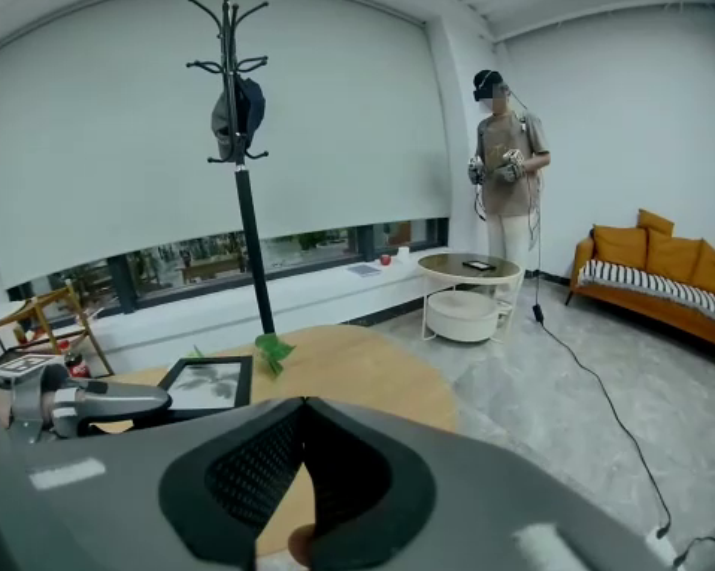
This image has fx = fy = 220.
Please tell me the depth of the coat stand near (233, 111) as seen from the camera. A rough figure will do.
~58 centimeters.
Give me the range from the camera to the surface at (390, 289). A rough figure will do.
~157 centimeters.
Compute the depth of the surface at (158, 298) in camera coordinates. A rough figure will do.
~103 centimeters.
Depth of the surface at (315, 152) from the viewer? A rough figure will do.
~124 centimeters.
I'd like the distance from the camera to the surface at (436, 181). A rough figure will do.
~181 centimeters.
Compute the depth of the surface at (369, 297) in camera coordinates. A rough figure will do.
~148 centimeters.
